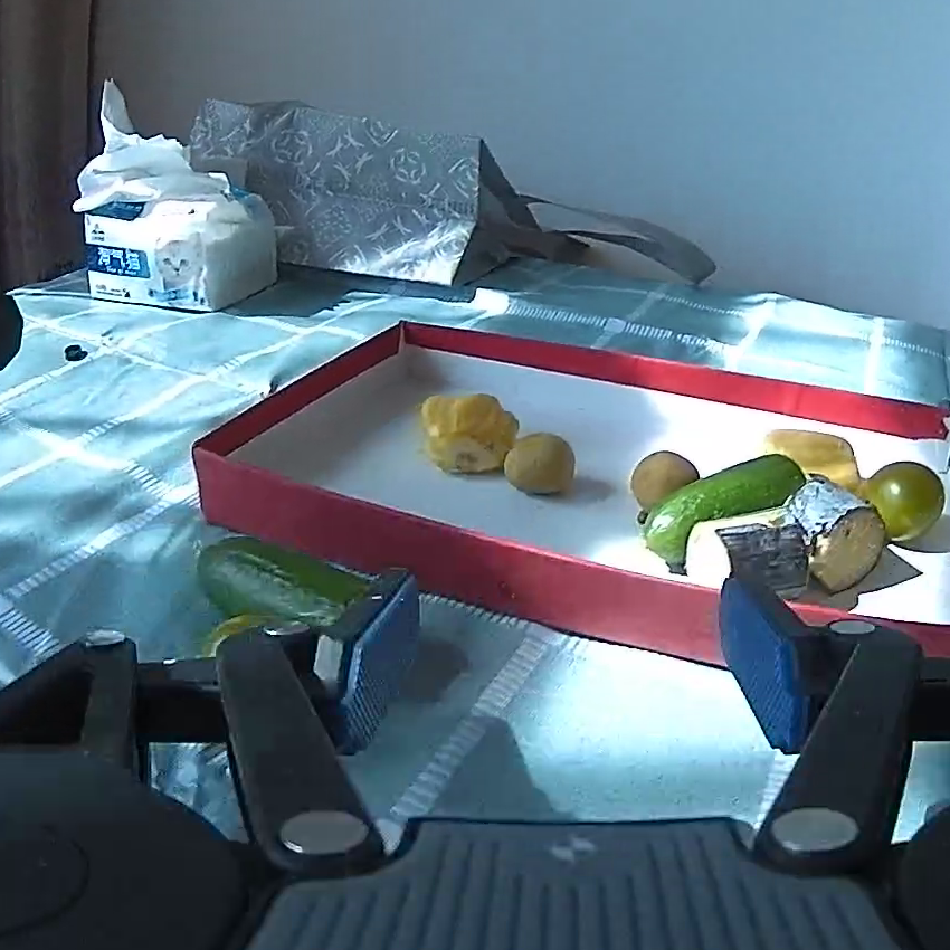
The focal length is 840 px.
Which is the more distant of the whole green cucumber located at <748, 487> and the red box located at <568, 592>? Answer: whole green cucumber
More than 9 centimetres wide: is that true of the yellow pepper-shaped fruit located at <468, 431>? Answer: No.
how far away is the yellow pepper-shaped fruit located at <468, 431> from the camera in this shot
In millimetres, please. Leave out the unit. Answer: 364
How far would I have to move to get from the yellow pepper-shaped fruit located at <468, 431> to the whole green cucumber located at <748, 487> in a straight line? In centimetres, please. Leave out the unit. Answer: 12.4
